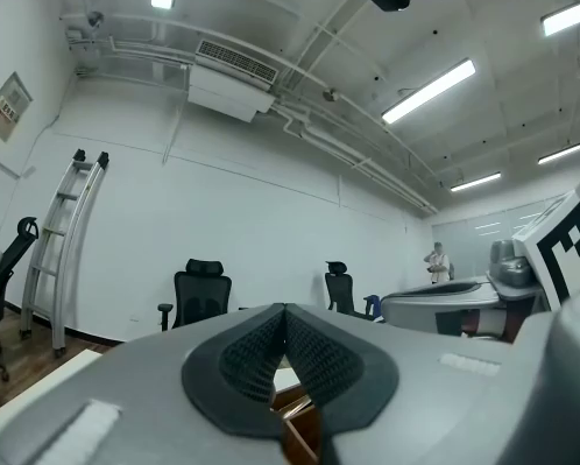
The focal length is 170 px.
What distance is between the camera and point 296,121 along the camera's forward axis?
298.48 inches

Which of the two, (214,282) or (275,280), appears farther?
(275,280)

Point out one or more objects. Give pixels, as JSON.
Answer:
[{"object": "ladder", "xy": [68, 244]}]

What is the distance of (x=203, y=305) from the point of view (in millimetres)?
4174

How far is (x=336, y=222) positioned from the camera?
9.098 m

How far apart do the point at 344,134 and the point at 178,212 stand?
9.271m

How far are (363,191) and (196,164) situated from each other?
9854 millimetres

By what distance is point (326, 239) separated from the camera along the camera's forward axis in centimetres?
856.3

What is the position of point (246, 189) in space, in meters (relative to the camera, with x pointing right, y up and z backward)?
(-1.776, 1.749, -6.873)

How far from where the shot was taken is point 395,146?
999.2 centimetres

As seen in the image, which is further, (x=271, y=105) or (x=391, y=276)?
(x=391, y=276)

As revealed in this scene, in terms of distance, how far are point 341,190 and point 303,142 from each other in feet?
11.447

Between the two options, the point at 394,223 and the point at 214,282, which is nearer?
the point at 214,282

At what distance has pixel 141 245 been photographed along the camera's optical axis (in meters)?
4.689

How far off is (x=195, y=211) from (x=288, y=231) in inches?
149.94

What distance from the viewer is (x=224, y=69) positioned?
14.483ft

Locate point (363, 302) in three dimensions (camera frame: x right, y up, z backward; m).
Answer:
(4.188, -4.010, -9.270)

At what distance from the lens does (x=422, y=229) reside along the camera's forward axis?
1534.8 centimetres
